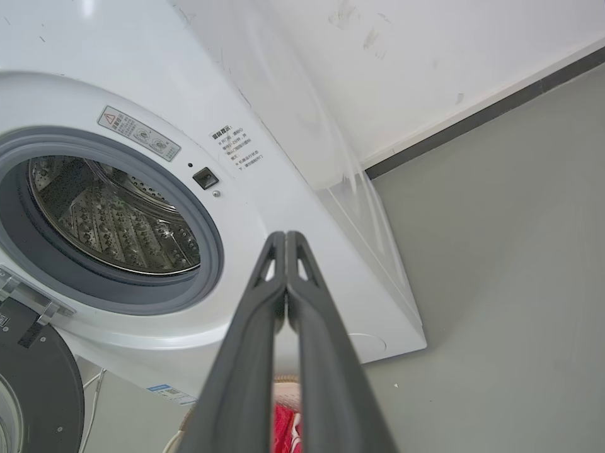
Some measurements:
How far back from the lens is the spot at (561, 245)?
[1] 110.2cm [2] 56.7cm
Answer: 2
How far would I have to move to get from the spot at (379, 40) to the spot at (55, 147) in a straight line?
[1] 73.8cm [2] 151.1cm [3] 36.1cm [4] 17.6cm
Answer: 1
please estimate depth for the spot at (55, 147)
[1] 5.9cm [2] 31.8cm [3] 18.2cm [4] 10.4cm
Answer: 2
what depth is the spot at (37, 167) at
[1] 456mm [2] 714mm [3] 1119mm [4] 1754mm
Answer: 1
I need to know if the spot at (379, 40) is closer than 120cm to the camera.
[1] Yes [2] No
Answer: 1
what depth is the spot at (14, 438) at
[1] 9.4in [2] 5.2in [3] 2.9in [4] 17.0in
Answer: 4
